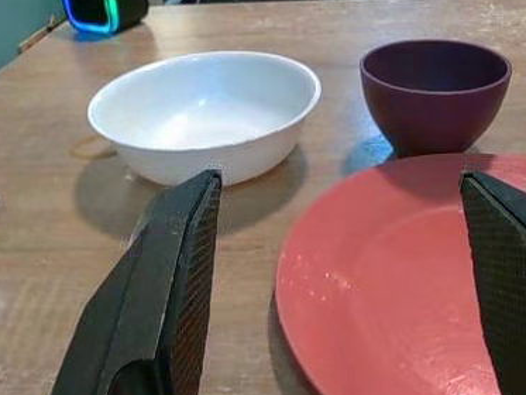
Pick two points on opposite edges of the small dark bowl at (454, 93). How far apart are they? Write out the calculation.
Physical size: about 8.5 cm
Endpoints: (367, 101), (505, 90)
Size in pixels = sqrt((505 - 367)^2 + (101 - 90)^2) = 138 px
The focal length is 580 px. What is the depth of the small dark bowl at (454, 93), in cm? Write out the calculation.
Distance from the camera = focal length * physical size / size in pixels = 580 * 8.5 / 138 = 35.7 cm
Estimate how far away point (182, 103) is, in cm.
44.0
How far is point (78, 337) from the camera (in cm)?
6.9
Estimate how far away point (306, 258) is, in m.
0.29
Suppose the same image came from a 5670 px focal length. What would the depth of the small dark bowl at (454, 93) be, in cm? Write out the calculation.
Distance from the camera = focal length * physical size / size in pixels = 5670 * 8.5 / 138 = 349.2 cm
